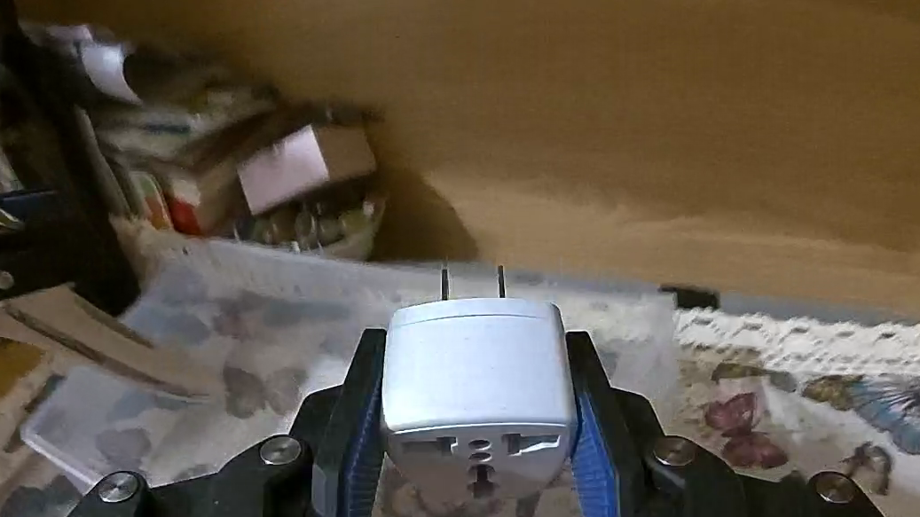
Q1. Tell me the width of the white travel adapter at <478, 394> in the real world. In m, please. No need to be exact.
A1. 0.03 m

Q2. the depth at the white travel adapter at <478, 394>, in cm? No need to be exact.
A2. 9 cm

